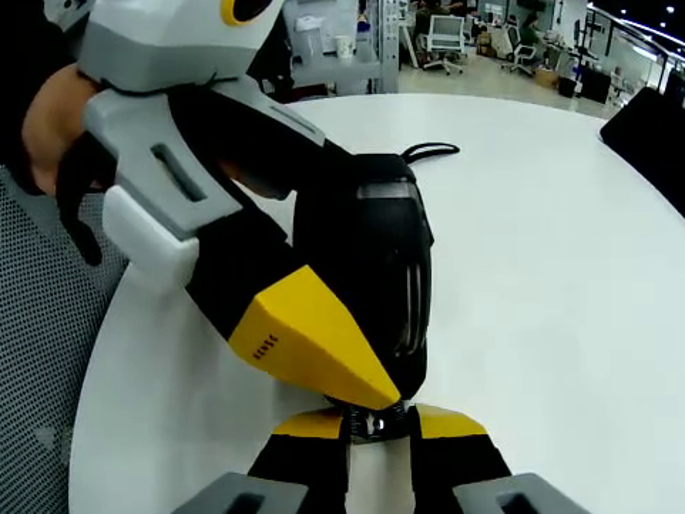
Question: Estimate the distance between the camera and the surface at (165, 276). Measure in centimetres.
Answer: 6.7 cm

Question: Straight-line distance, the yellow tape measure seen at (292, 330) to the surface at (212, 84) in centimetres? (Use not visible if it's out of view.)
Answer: not visible

